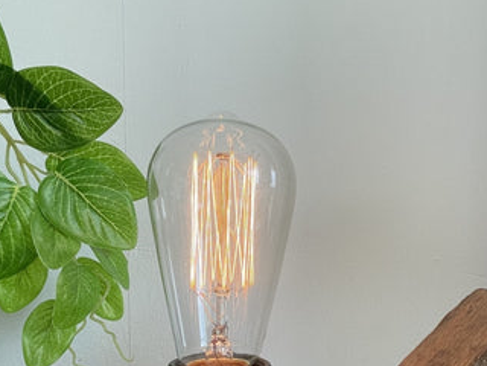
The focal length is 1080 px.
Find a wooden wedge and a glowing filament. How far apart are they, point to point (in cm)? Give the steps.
Wooden wedge: at (469, 365), depth ≈ 44.2 cm
Glowing filament: at (221, 235), depth ≈ 50.5 cm
Offset across the image ≈ 11.7 cm
Depth offset = 50.5 - 44.2 = 6.3 cm
Total distance = √(offset across the image² + depth offset²) = √(11.7² + 6.3²) = 13.3 cm
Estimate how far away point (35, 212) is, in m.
0.476
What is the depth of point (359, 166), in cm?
62.9
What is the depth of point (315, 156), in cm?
63.1
